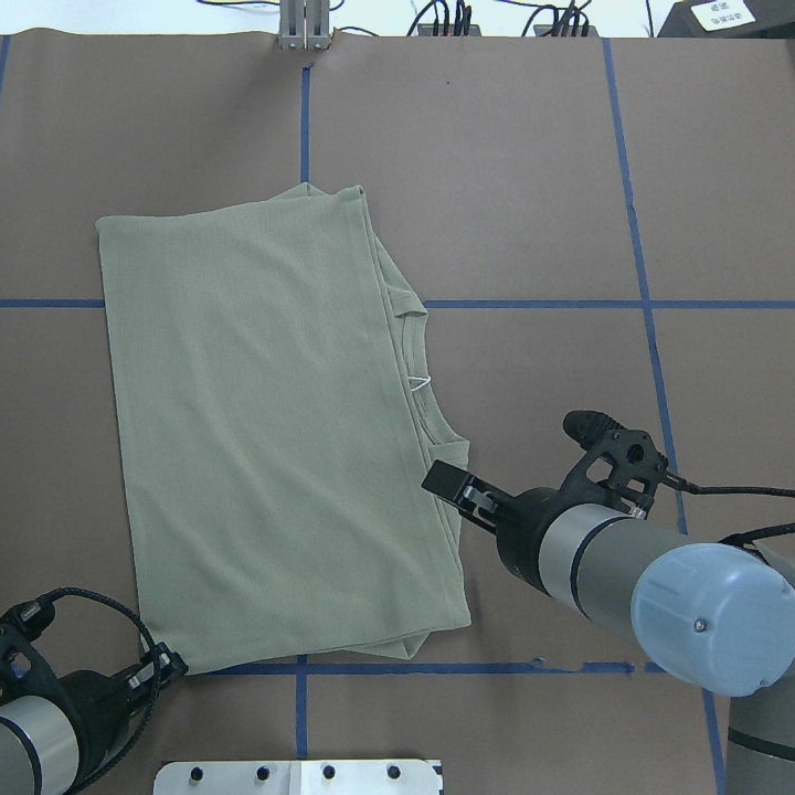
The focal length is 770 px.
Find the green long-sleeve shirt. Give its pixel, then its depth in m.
(281, 431), 0.832 m
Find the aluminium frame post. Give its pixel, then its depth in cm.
(305, 24), 99.3 cm
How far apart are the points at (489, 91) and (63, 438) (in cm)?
69.4
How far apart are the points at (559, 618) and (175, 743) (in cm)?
39.5
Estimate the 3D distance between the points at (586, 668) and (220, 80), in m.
0.833
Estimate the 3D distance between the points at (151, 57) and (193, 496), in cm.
60.2
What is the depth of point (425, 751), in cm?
73.1
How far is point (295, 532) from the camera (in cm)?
79.1
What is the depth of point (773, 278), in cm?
91.9
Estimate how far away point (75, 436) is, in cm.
84.1
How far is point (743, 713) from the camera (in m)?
0.475
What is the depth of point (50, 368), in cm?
86.5
